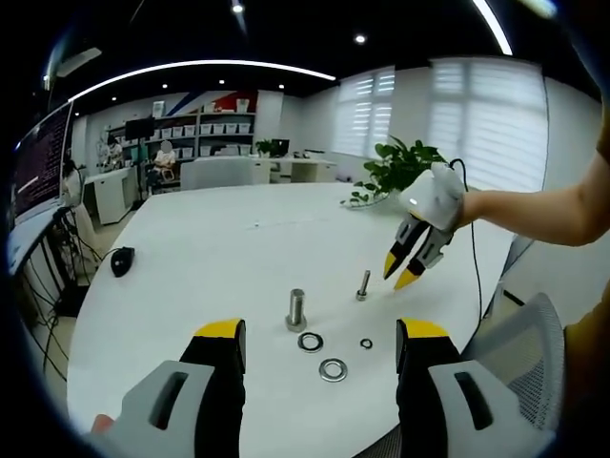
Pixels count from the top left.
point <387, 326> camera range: 0.290 metres
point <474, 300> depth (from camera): 0.346 metres
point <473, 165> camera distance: 1.756 metres
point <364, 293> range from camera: 0.344 metres
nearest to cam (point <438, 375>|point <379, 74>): point <438, 375>
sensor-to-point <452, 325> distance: 0.282 metres
